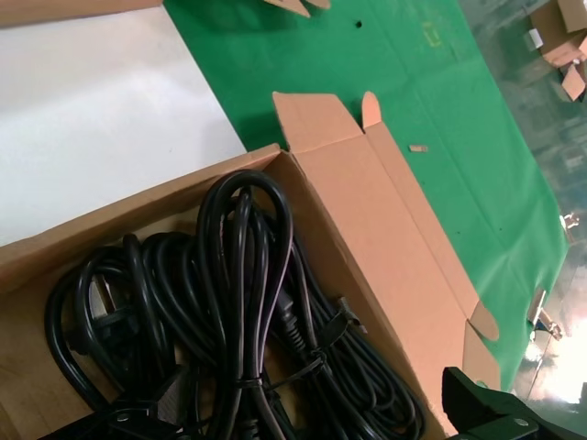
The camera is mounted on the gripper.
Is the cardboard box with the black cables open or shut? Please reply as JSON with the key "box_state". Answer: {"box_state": "open"}
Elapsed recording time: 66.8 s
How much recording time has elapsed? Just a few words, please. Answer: 66.8 seconds
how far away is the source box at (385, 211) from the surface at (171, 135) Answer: 206 mm.
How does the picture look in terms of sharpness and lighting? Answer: The picture is slightly soft, with a bright glare on the floor near the lower right corner.
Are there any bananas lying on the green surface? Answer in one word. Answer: No
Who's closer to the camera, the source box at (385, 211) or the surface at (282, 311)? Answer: The surface at (282, 311).
